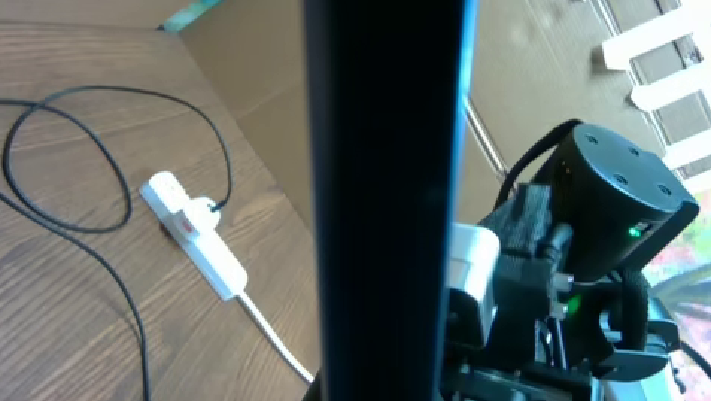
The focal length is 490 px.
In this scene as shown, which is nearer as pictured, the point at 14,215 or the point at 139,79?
the point at 14,215

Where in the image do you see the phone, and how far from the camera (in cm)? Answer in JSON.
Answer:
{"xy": [386, 206], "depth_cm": 4.6}

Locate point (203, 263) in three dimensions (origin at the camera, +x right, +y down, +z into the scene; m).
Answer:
(-0.216, 0.090, 0.701)

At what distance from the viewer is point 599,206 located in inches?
7.75

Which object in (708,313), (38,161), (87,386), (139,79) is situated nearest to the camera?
(87,386)

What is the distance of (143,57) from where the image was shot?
86.1 cm

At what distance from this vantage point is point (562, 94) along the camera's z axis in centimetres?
94.5

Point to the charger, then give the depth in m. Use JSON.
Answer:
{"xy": [143, 355], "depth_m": 0.552}

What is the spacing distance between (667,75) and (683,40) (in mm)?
67

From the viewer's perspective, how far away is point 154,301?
0.603 metres

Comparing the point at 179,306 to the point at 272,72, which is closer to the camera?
the point at 179,306

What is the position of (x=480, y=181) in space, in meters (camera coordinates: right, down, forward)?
(0.264, -0.041, 1.010)

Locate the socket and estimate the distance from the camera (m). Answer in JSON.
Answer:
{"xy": [193, 228], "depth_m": 0.666}

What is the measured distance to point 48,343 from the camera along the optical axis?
18.41 inches

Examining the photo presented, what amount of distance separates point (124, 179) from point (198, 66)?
1.442 feet

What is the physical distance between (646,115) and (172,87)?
2.991ft

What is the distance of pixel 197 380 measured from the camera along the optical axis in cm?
59.8

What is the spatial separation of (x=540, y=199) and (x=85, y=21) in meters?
0.786

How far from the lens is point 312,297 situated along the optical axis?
94.9 cm

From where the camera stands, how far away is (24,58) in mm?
623
